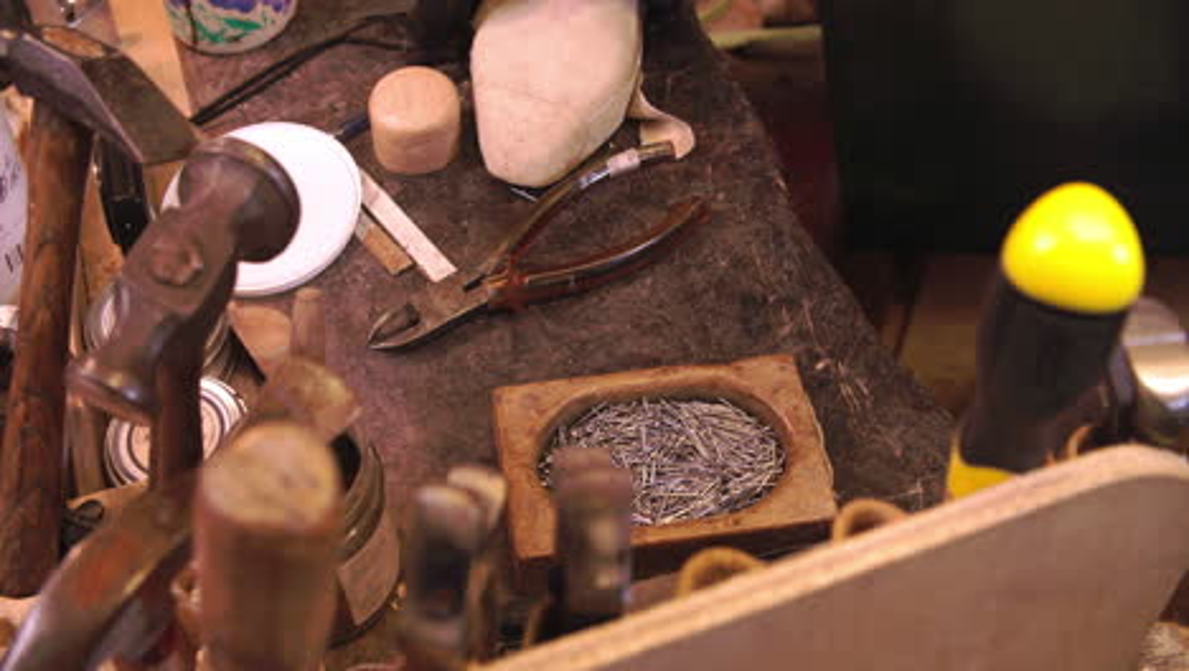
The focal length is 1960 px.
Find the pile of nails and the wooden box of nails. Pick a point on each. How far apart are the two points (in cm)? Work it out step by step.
Pile of nails: pixel (679, 456), depth ~ 93.9 cm
Wooden box of nails: pixel (674, 458), depth ~ 93.9 cm
Difference across the image ~ 0.3 cm
Depth difference = 93.9 - 93.9 = 0.0 cm
Total distance = sqrt(difference across the image**2 + depth difference**2) = sqrt(0.3**2 + 0.0**2) = 0.3 cm
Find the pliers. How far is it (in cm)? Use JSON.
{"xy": [534, 280], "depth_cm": 100.9}
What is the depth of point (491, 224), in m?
1.058
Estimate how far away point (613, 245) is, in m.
1.048
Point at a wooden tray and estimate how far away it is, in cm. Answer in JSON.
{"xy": [674, 382], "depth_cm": 95.1}
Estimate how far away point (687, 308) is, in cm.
102.6
